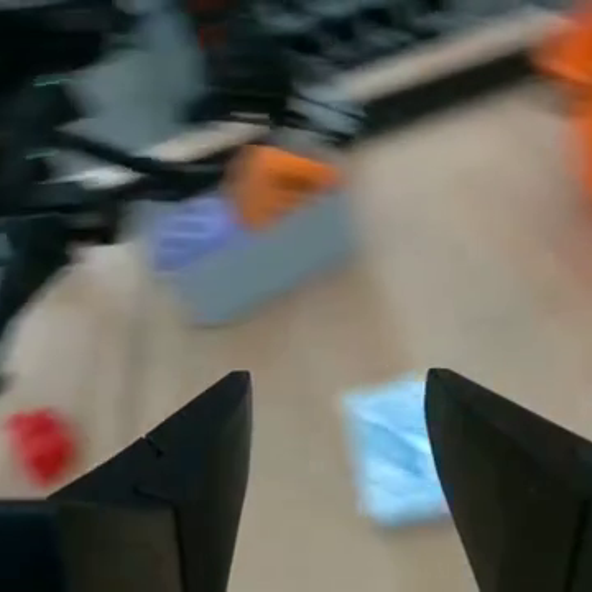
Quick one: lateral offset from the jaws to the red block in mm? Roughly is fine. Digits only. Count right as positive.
-218
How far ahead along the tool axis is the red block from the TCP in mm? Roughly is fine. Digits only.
283
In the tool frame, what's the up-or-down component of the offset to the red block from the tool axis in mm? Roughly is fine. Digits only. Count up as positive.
-207
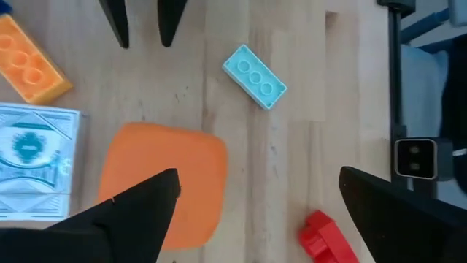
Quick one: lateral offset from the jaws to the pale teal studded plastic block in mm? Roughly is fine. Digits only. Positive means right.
-2
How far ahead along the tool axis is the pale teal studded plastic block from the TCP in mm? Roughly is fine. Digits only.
151
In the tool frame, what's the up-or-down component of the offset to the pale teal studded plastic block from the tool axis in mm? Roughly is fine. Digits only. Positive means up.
+37
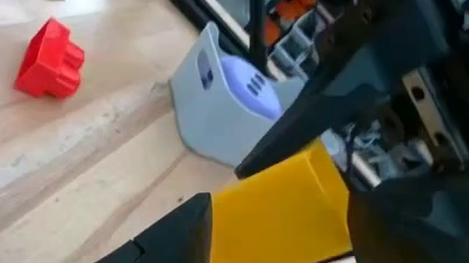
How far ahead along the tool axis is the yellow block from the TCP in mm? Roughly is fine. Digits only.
6
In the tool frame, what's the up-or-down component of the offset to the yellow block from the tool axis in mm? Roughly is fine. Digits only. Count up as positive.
-5
